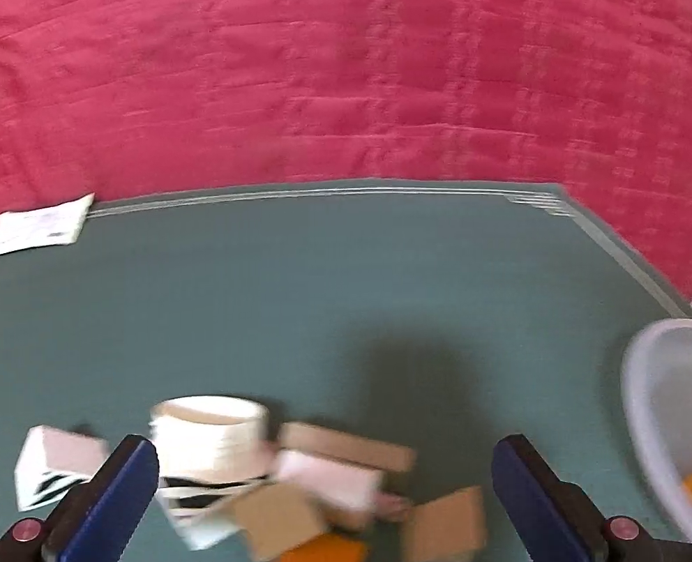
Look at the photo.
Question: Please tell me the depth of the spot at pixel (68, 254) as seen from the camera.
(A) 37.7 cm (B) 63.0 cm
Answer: (A) 37.7 cm

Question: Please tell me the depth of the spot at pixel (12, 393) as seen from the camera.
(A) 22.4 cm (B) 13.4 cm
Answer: (A) 22.4 cm

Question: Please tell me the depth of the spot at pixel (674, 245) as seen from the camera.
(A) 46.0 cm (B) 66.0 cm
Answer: (B) 66.0 cm

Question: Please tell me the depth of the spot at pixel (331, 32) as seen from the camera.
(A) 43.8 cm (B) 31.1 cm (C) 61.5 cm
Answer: (A) 43.8 cm

